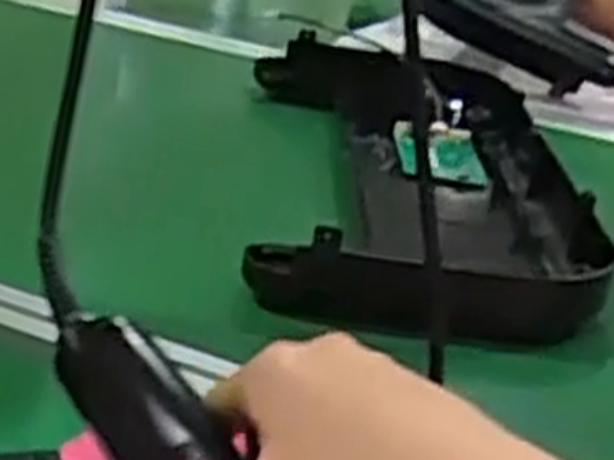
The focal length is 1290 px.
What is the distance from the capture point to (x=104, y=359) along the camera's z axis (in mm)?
446

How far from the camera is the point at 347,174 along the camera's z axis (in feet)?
3.09

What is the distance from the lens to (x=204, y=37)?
4.089 feet

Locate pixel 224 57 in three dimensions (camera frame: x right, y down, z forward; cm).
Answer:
(-7.7, -16.0, 120.4)

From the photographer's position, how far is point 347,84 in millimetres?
1092

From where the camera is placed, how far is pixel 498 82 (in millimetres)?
1114

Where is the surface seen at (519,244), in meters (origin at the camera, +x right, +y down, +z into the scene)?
(0.139, 0.010, 0.883)

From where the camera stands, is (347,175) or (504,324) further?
(347,175)

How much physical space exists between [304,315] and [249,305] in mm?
31

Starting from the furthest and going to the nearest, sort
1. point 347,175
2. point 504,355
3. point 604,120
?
point 604,120
point 347,175
point 504,355

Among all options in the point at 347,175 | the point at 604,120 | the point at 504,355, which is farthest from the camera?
the point at 604,120

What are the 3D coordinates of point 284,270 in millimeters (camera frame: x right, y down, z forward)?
(-12, 22, 703)

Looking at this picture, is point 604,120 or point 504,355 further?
point 604,120

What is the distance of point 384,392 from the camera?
16.24 inches

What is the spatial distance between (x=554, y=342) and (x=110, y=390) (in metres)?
0.36

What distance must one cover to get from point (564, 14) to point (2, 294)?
0.66 meters

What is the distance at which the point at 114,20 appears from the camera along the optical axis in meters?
1.26

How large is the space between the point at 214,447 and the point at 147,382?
0.114ft

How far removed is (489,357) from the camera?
2.230 ft

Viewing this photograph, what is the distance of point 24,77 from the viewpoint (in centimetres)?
143.9

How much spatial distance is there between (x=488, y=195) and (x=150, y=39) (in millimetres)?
425

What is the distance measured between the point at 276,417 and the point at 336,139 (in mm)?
645
